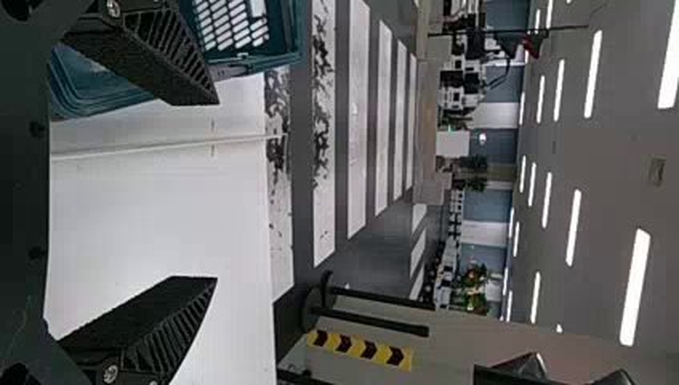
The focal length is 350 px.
Operator: Depth of pixel <271, 218> minus depth of pixel <194, 114>, in meters?
Robot: 1.57 m.
Operator: Find the distance between pixel <505, 186> and the camera. (in meters)
Robot: 13.75 m.
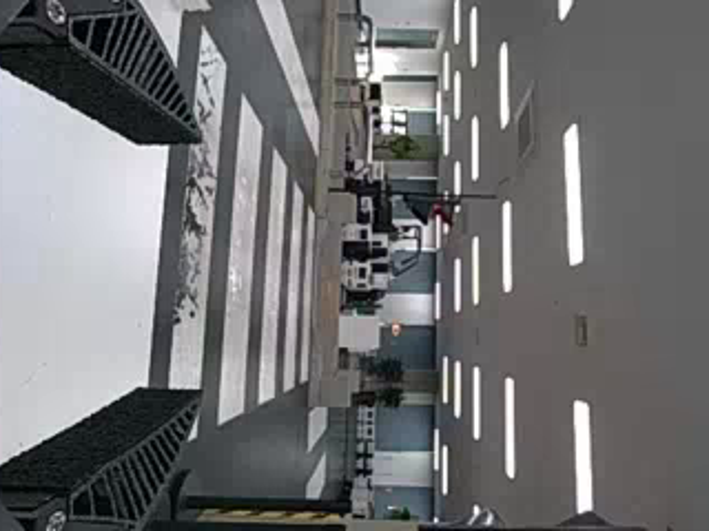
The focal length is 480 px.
Operator: Depth of pixel <302, 474> minus depth of pixel <260, 377>, in meters?
Robot: 2.04 m.
Operator: Find the distance between pixel <703, 313> and the camera. (in meters)
Robot: 2.42 m.
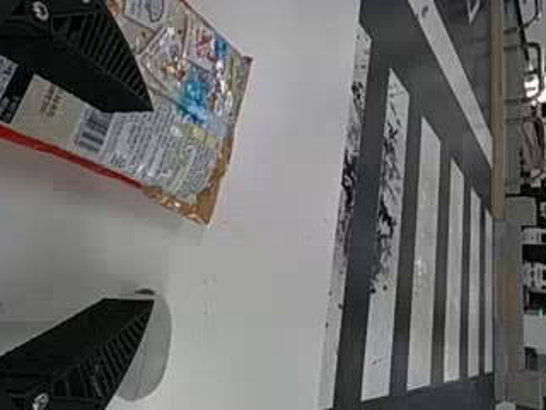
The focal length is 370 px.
Operator: Depth of pixel <476, 378> minus depth of pixel <212, 354>, in meters?
Robot: 3.98 m.
Operator: Find the distance between pixel <437, 58> and the camera. (in meters)
Robot: 3.71 m.
